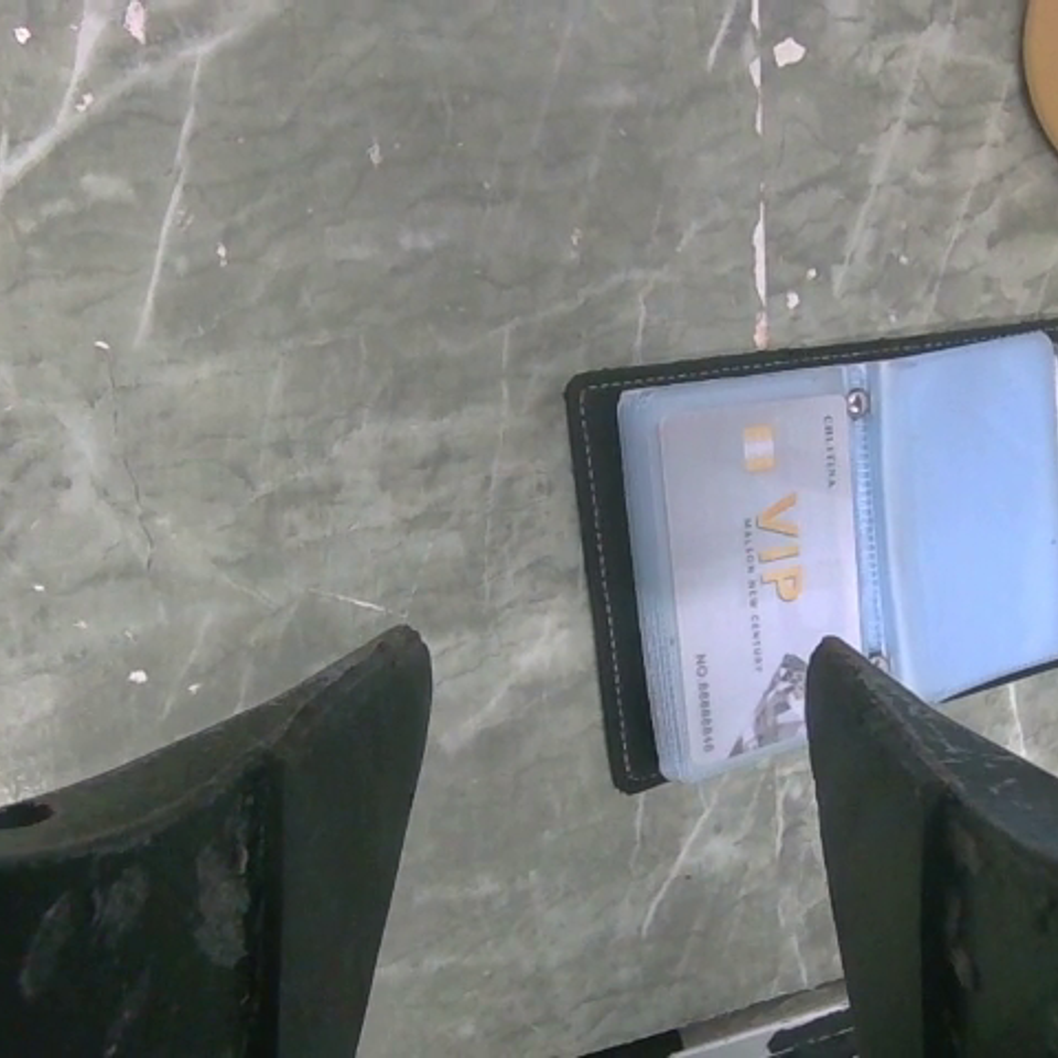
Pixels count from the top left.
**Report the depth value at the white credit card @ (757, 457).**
23.1 cm, roughly.

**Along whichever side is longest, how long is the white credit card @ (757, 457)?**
Approximately 8.6 cm.

